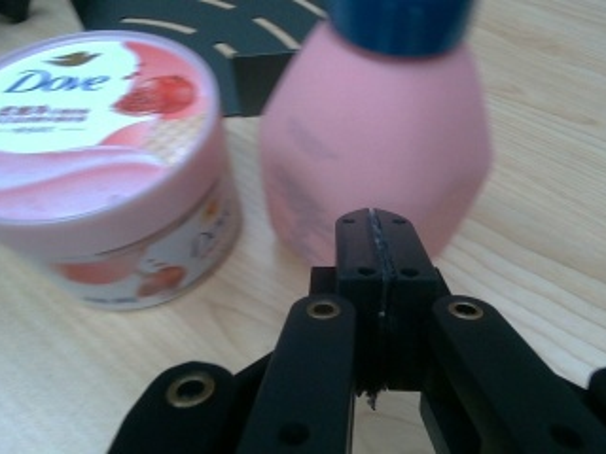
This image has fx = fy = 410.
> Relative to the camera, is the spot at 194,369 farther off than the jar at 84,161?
Nope
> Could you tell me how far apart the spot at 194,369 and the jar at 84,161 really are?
They're about 3.8 in apart.
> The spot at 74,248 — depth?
5.2 in or so.
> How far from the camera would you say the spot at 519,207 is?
8.1 in from the camera.
